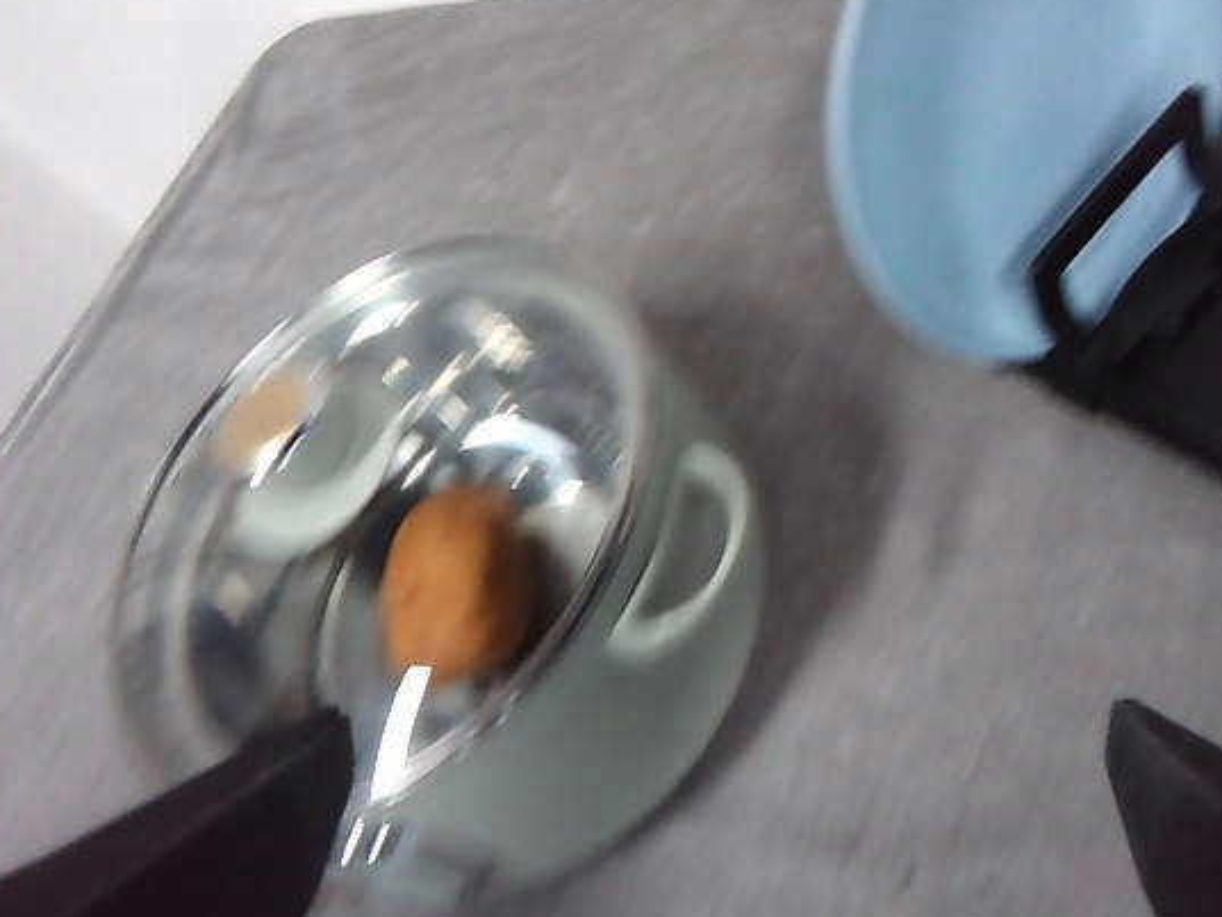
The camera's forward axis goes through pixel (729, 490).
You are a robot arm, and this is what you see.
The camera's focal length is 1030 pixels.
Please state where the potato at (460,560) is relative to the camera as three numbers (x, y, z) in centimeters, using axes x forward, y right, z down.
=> (41.5, -10.9, 2.8)
